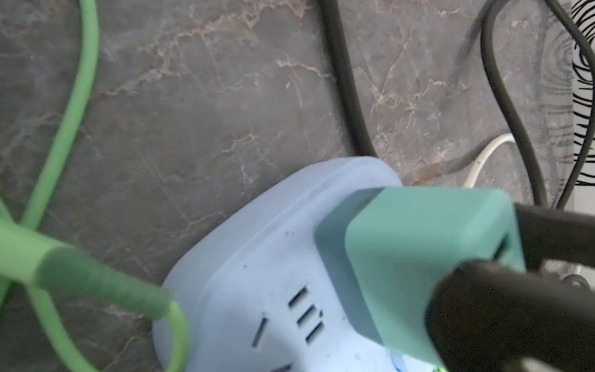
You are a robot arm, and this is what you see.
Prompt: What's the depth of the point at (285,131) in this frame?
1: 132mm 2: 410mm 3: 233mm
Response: 1

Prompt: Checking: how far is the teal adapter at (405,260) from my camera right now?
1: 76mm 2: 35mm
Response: 1

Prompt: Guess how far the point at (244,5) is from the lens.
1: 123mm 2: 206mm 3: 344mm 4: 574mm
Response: 1

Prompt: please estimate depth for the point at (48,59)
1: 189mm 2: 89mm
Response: 2

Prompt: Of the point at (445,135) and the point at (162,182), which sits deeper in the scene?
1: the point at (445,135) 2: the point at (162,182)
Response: 1

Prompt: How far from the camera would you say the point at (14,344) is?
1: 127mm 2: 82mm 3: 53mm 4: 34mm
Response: 2

